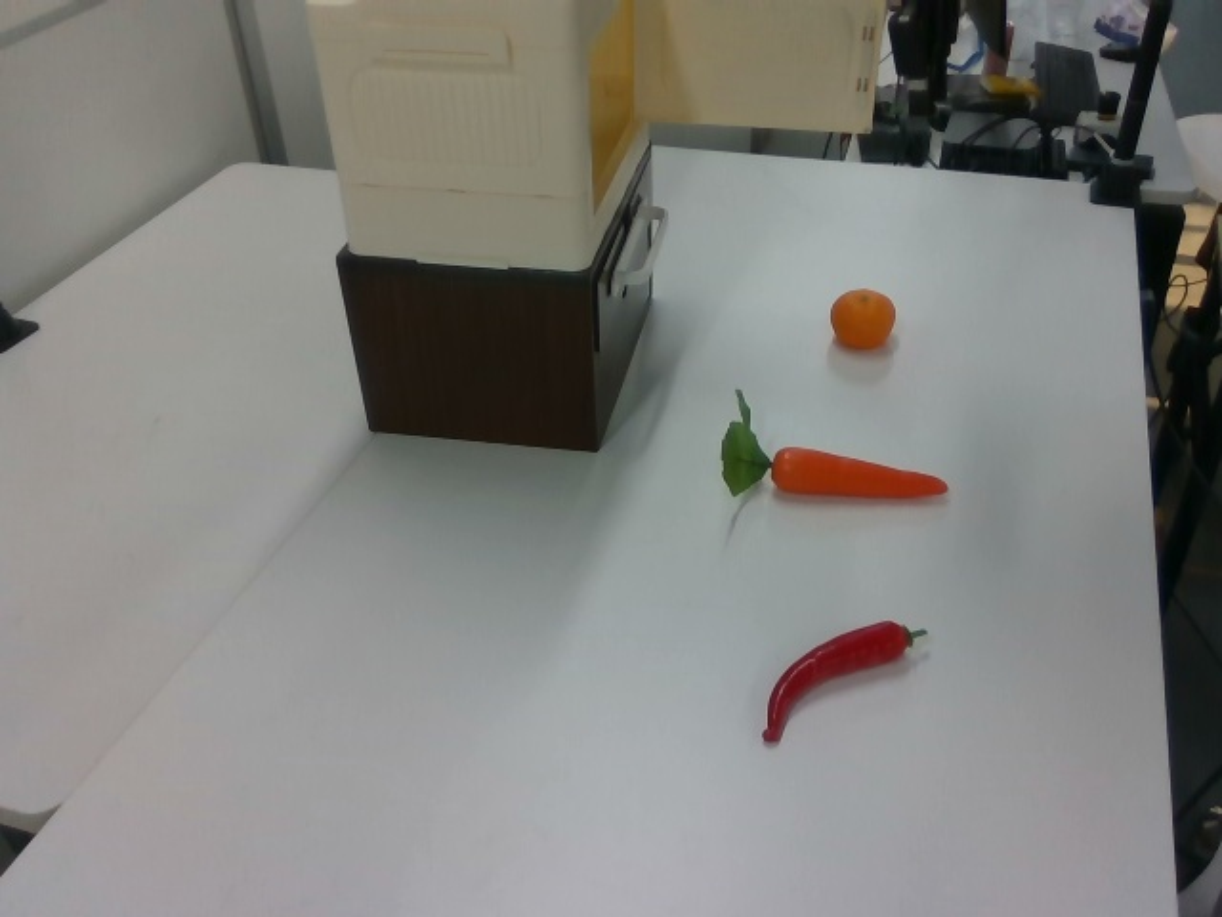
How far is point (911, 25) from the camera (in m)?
0.993
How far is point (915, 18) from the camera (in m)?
0.991
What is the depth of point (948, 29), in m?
1.062
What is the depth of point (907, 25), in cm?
99.6
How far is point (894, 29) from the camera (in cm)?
100.3
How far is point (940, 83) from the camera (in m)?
1.098
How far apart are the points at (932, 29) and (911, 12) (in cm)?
3.9
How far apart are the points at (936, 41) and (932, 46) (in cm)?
0.6
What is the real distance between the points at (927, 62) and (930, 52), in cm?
0.8
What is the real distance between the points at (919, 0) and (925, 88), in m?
0.081
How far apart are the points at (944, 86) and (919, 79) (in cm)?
6.2
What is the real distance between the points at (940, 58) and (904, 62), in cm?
6.9
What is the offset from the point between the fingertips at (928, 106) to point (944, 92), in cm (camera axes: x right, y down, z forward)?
1.6, -1.5, 0.7
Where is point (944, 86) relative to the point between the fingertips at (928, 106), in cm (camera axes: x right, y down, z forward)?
1.6, -1.9, 0.4
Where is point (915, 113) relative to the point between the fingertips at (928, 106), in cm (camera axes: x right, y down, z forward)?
-1.7, 1.2, -1.7
